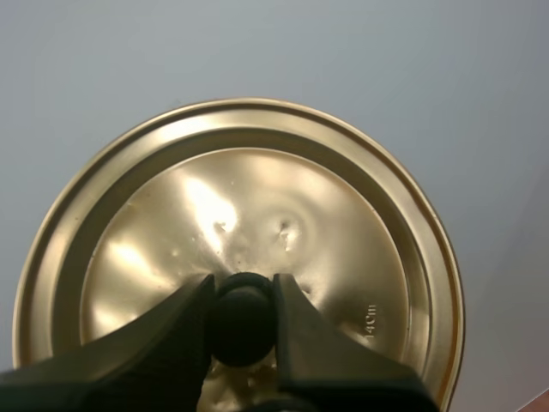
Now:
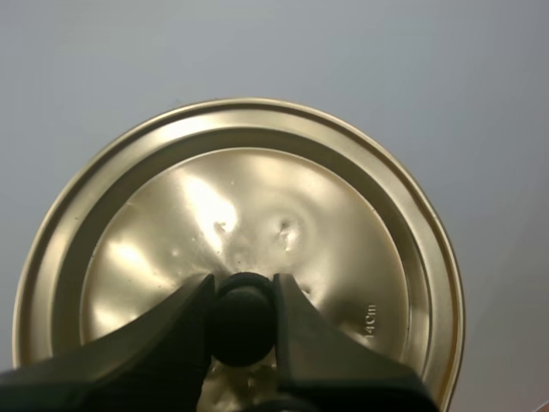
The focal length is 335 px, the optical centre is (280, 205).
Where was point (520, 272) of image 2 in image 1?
[514, 267]
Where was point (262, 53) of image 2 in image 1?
[257, 47]
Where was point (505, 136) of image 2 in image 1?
[500, 131]
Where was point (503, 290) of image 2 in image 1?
[498, 285]
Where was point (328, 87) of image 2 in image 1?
[324, 82]
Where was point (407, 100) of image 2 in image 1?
[403, 95]
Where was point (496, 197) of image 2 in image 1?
[490, 193]
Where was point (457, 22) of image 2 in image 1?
[453, 17]
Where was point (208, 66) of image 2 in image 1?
[202, 60]
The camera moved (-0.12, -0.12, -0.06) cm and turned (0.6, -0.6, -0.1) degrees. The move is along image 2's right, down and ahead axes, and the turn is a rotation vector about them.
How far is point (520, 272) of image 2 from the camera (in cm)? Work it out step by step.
Same point in image 1: (514, 267)
Lens distortion: small
With the camera's turn undone = (514, 267) rotated by (-0.6, 0.6, 0.1) degrees = (520, 272)
Parallax in x = 520 - 520 = 0 px, too small to triangulate
Estimated depth ~ 40.2 cm
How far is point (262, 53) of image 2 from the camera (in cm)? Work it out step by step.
Same point in image 1: (257, 47)
Lens distortion: small
With the camera's turn undone = (257, 47) rotated by (-0.6, 0.6, 0.1) degrees = (261, 51)
Parallax in y = 51 - 53 = -2 px, too small to triangulate
Estimated depth ~ 31.0 cm
